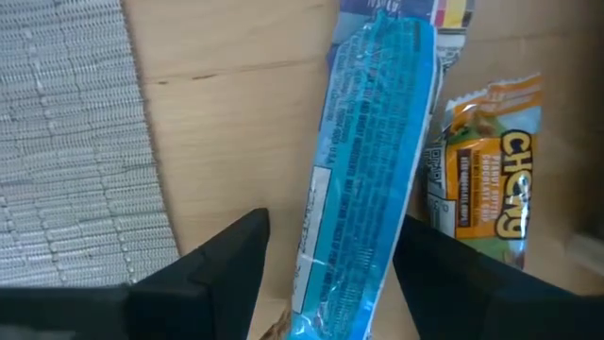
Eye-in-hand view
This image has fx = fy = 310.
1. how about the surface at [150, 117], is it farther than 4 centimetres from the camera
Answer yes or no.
yes
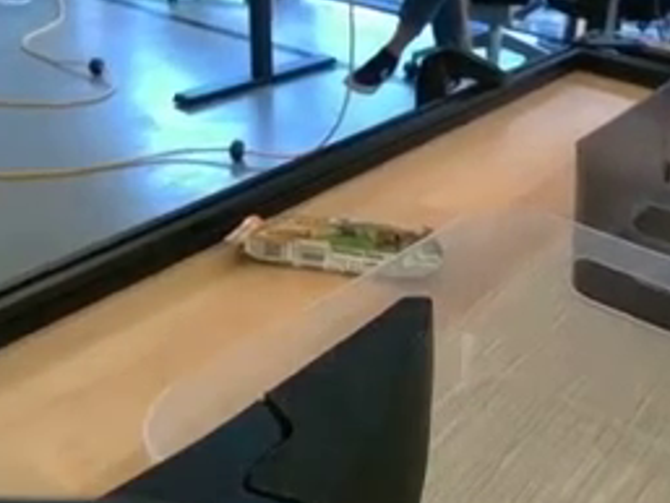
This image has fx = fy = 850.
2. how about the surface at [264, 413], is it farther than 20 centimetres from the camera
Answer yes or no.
no
